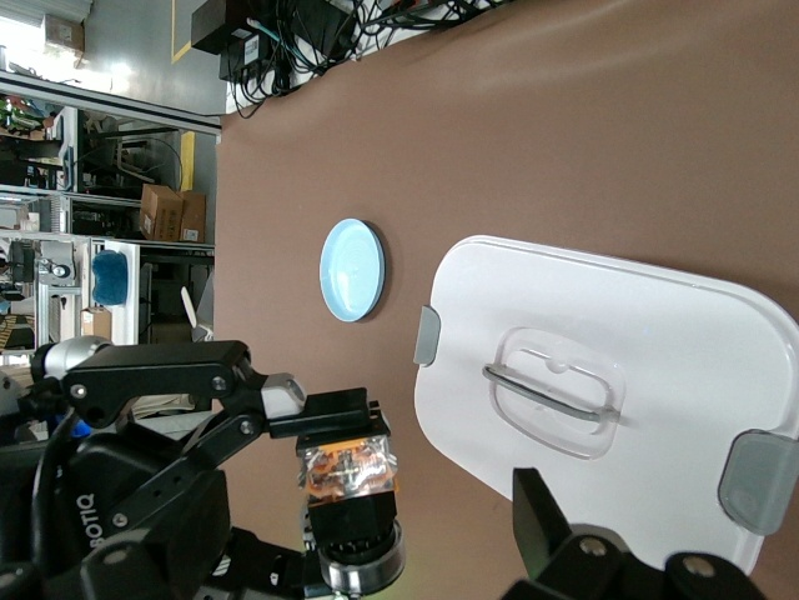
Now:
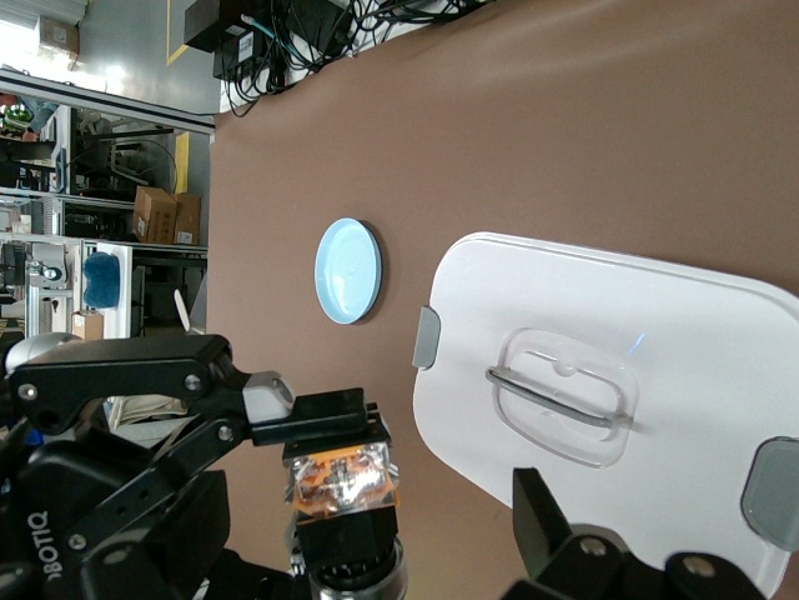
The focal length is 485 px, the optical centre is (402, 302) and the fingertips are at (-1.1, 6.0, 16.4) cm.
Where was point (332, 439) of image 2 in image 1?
[339, 432]
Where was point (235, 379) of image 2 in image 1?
[254, 380]
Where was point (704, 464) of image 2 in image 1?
[685, 455]
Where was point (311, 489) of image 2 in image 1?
[321, 476]
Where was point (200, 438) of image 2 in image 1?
[225, 431]
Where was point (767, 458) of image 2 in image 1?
[742, 449]
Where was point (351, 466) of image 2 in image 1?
[355, 456]
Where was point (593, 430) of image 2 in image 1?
[583, 424]
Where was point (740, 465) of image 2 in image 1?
[718, 456]
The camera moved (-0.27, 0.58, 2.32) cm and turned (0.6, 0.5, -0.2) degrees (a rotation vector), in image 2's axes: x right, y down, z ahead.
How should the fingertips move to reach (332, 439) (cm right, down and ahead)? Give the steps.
Match in image 1: (339, 432)
Lens distortion: small
With the camera's turn undone = (339, 432) rotated by (-0.6, -0.5, 0.2) degrees = (334, 437)
Parallax in x = 334 − 332 = 2 px, too small to triangulate
Estimated depth ≈ 16.4 cm
Right of the camera = (x − centre x) × depth ÷ focal length = (332 − 402) × 16.4 ÷ 485 = -2.4 cm
Down from the camera = (y − centre y) × depth ÷ focal length = (439 − 302) × 16.4 ÷ 485 = 4.6 cm
From the fingertips = (right, down, depth) − fingertips = (-2.4, 4.6, 16.4) − (-1.1, 6.0, 16.4) = (-1.3, -1.4, 0.0) cm
Between the fingers? maybe
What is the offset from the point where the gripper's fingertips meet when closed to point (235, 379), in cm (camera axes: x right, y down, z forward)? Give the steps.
Match in image 1: (254, 380)
Lens distortion: small
With the camera's turn undone = (254, 380) rotated by (-0.6, -0.5, 0.2) degrees = (249, 385)
Parallax in x = 249 − 235 = 14 px
Pixels from centre = 249 − 402 = -153 px
Depth = (focal length × move right − pixels from centre × move ahead) ÷ parallax = (485 × (-0.27) − (-153) × 2.32) ÷ 14 = (-130.95 − (-354.96)) ÷ 14 = 224.01 ÷ 14 = 16.0 cm
Right of the camera = (x − centre x) × depth ÷ focal length = (235 − 402) × 16.0 ÷ 485 = -5.5 cm
Down from the camera = (y − centre y) × depth ÷ focal length = (379 − 302) × 16.0 ÷ 485 = 2.5 cm
From the fingertips = (right, down, depth) − fingertips = (-5.5, 2.5, 16.0) − (-1.1, 6.0, 16.4) = (-4.4, -3.5, -0.4) cm
Between the fingers? no
